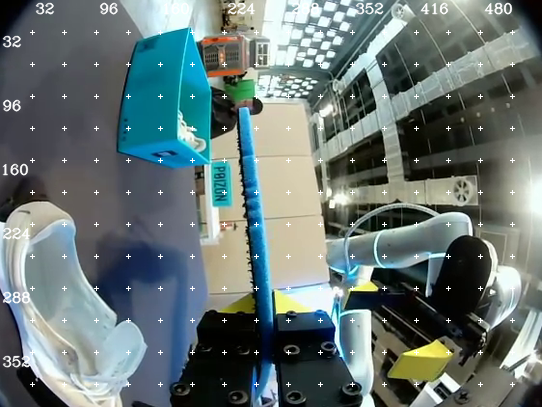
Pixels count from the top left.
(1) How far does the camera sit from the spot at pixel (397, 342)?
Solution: 364.9 cm
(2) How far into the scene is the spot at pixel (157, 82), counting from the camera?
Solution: 31.3 cm
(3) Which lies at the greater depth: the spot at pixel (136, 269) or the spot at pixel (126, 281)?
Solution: The spot at pixel (136, 269)
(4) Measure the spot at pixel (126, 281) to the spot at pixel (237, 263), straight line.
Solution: 190.7 cm
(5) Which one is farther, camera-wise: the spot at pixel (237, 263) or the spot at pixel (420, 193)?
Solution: The spot at pixel (420, 193)
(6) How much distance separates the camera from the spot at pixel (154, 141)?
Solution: 32.5 cm
